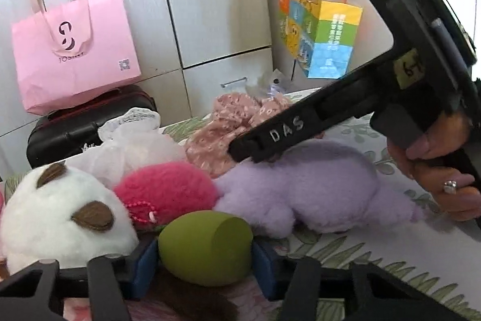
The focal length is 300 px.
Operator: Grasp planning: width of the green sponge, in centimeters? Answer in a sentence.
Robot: The width across the green sponge works out to 4.2 cm.
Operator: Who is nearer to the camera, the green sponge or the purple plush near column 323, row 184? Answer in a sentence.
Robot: In the comparison between the green sponge and the purple plush near column 323, row 184, the closer to the camera is the green sponge.
